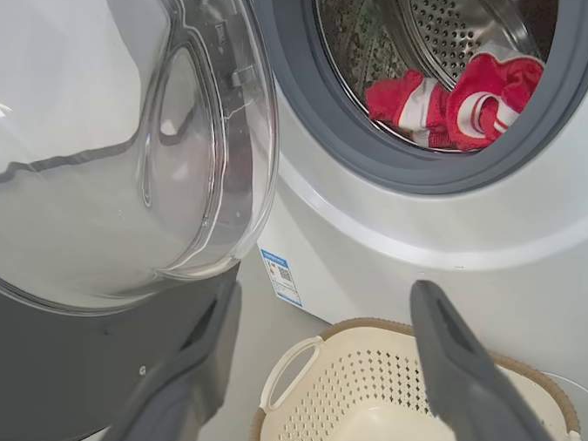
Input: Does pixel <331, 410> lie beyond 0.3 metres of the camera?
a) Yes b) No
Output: a
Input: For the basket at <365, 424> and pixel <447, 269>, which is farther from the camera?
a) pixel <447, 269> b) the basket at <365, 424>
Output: b
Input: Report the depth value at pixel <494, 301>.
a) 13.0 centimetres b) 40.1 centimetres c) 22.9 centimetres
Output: b
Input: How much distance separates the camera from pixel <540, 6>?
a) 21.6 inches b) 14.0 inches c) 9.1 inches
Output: a
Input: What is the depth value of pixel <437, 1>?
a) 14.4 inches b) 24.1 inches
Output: b
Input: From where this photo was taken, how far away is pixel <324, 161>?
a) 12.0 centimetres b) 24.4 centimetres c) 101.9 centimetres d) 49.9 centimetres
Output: d
